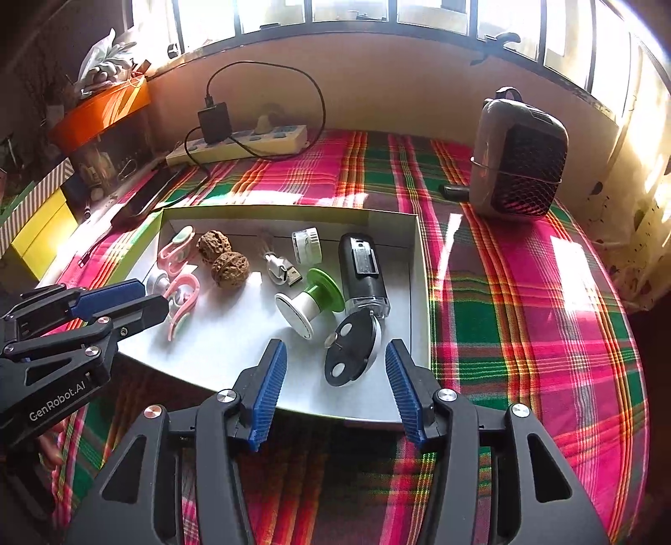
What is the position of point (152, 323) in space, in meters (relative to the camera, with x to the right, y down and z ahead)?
(-0.109, 0.025, 0.127)

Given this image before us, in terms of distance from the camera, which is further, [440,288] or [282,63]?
[282,63]

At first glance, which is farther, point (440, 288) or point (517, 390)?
point (440, 288)

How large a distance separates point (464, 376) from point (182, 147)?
54.3cm

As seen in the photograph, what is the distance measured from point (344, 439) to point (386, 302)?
0.283ft

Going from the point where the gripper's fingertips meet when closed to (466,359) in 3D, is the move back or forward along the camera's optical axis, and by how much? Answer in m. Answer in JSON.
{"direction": "forward", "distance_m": 0.020}

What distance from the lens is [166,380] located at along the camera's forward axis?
0.134 meters

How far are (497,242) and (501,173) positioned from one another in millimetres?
70

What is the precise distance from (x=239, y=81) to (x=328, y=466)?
1.874ft

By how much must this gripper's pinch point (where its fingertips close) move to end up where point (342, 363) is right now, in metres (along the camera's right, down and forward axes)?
(0.004, 0.007, 0.004)

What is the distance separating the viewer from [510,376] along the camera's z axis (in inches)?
5.36

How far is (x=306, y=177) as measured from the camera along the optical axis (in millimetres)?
299

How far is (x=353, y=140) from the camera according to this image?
384 mm

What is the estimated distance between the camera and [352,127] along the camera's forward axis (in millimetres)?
420

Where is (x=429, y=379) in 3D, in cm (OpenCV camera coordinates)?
(3.5, 3.6, 8.6)

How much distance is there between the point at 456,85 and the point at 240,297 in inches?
18.28

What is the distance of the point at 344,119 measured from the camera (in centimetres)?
40.9

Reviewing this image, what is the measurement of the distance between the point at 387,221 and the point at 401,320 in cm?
7.7

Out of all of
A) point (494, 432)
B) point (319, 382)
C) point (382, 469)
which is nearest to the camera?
point (494, 432)

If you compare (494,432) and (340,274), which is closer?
(494,432)

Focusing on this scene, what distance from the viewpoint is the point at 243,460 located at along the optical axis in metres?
0.115

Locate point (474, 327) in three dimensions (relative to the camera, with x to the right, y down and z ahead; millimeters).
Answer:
(101, 33, 164)

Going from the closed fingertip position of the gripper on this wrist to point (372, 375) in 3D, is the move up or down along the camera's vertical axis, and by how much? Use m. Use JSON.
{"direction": "down", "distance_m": 0.020}

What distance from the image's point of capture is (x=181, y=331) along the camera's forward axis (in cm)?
16.7

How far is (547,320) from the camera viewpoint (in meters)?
0.161

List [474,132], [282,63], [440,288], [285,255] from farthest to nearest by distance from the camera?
[474,132]
[282,63]
[285,255]
[440,288]

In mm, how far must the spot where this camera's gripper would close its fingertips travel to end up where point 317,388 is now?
32
